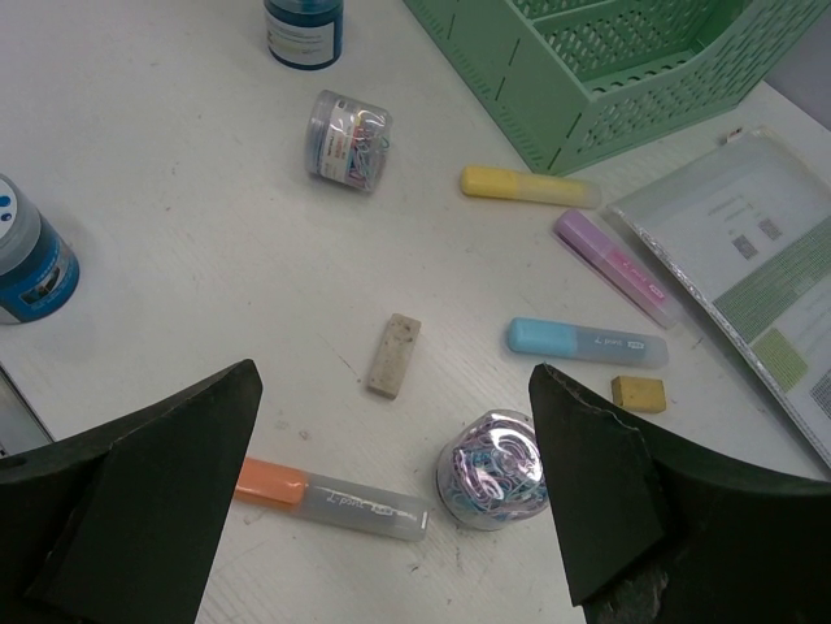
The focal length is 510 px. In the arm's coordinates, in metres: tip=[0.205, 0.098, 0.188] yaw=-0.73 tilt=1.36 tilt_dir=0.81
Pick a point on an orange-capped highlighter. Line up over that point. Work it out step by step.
Orange-capped highlighter: pixel (313, 497)
Going straight down, the gripper lands at: (356, 477)
Error right in the image ≈ -0.024 m
Error up in the image ≈ -0.014 m
Image right, in the arm's axes = (cos(yaw), sin(yaw)) = (cos(-0.73), sin(-0.73)) = (0.745, -0.667)
Image up, in the arm's axes = (-sin(yaw), cos(yaw)) = (0.667, 0.745)
Move = error right · image right + error up · image up = -0.024 · (0.745, -0.667) + (-0.014) · (0.667, 0.745) = (-0.027, 0.006) m
Target = tip + move = (0.205, 0.098) + (-0.027, 0.006) = (0.178, 0.104) m
Length of the move = √((-0.027)² + 0.006²) = 0.028 m
Already lined up (within 0.02 m)? 0.028 ≥ 0.02, so no
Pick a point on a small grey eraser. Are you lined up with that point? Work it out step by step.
Small grey eraser: pixel (391, 363)
Going straight down, the gripper lands at: (356, 477)
Error right in the image ≈ 0.018 m
Error up in the image ≈ 0.070 m
Image right, in the arm's axes = (cos(yaw), sin(yaw)) = (cos(-0.73), sin(-0.73)) = (0.745, -0.667)
Image up, in the arm's axes = (-sin(yaw), cos(yaw)) = (0.667, 0.745)
Move = error right · image right + error up · image up = 0.018 · (0.745, -0.667) + 0.070 · (0.667, 0.745) = (0.060, 0.040) m
Target = tip + move = (0.205, 0.098) + (0.060, 0.040) = (0.265, 0.138) m
Length of the move = √(0.060² + 0.040²) = 0.072 m
Lined up (within 0.02 m)? 0.072 ≥ 0.02, so no
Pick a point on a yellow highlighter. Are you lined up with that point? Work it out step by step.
Yellow highlighter: pixel (481, 181)
Going straight down, the gripper lands at: (356, 477)
Error right in the image ≈ 0.081 m
Error up in the image ≈ 0.221 m
Image right, in the arm's axes = (cos(yaw), sin(yaw)) = (cos(-0.73), sin(-0.73)) = (0.745, -0.667)
Image up, in the arm's axes = (-sin(yaw), cos(yaw)) = (0.667, 0.745)
Move = error right · image right + error up · image up = 0.081 · (0.745, -0.667) + 0.221 · (0.667, 0.745) = (0.208, 0.111) m
Target = tip + move = (0.205, 0.098) + (0.208, 0.111) = (0.413, 0.209) m
Length of the move = √(0.208² + 0.111²) = 0.236 m
Lined up (within 0.02 m)? 0.236 ≥ 0.02, so no
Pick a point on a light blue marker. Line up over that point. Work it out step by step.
Light blue marker: pixel (552, 338)
Going straight down, the gripper lands at: (356, 477)
Error right in the image ≈ 0.126 m
Error up in the image ≈ 0.093 m
Image right, in the arm's axes = (cos(yaw), sin(yaw)) = (cos(-0.73), sin(-0.73)) = (0.745, -0.667)
Image up, in the arm's axes = (-sin(yaw), cos(yaw)) = (0.667, 0.745)
Move = error right · image right + error up · image up = 0.126 · (0.745, -0.667) + 0.093 · (0.667, 0.745) = (0.156, -0.015) m
Target = tip + move = (0.205, 0.098) + (0.156, -0.015) = (0.361, 0.083) m
Length of the move = √(0.156² + (-0.015)²) = 0.157 m
Already lined up (within 0.02 m)? 0.157 ≥ 0.02, so no
